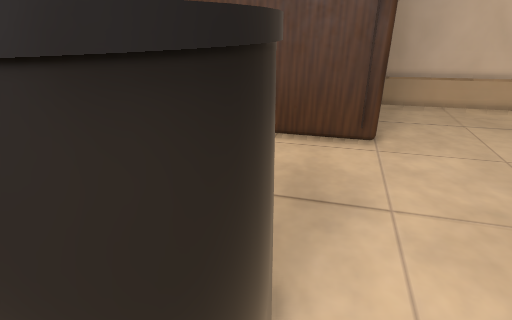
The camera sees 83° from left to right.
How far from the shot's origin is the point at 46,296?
0.15 metres

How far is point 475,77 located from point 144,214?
1.74 m

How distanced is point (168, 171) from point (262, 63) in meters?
0.10

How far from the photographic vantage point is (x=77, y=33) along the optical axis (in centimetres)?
10.9

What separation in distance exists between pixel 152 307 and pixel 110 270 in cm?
4.1

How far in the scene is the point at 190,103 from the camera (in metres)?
0.15

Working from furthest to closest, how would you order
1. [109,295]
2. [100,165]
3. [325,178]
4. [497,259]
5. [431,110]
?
[431,110] > [325,178] > [497,259] > [109,295] > [100,165]

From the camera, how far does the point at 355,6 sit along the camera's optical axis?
0.86 metres

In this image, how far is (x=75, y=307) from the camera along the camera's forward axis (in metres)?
0.16

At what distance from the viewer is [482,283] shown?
17.60 inches

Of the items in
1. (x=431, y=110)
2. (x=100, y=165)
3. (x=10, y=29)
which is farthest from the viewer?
(x=431, y=110)

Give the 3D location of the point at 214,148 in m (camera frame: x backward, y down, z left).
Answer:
(-0.171, -0.007, 0.024)

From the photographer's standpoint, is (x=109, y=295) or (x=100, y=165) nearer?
(x=100, y=165)

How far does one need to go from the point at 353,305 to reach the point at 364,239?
156mm

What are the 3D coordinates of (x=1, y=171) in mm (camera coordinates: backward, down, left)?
(-120, 5, 106)

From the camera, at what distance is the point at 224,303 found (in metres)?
0.22

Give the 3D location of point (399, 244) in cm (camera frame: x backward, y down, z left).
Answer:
(-53.0, 15.5, -26.3)

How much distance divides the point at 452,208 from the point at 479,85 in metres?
1.04

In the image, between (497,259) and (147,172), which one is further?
(497,259)

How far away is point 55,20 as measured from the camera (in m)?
0.10

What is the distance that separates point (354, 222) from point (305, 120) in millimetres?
524

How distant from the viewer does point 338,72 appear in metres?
0.95

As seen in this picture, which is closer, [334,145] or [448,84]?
[334,145]
